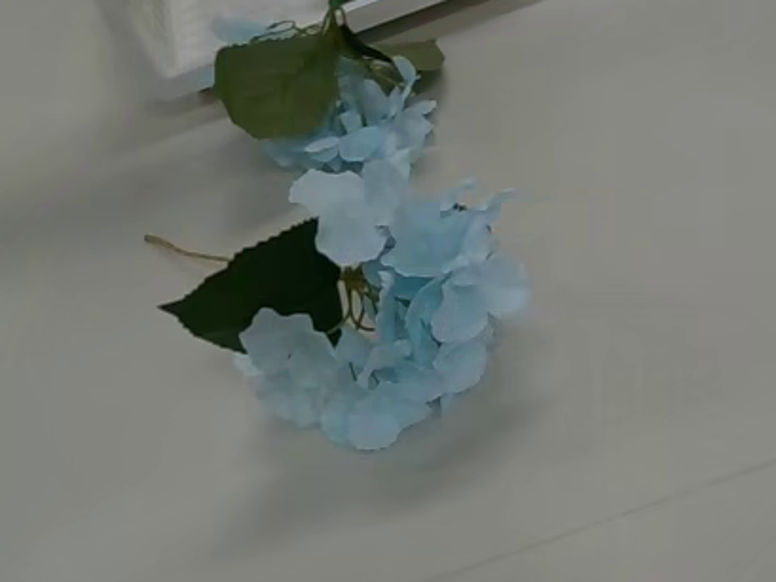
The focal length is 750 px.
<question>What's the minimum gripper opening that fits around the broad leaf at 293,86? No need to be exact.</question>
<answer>3 inches.</answer>
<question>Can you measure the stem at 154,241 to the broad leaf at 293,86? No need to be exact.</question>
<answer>6 inches.</answer>
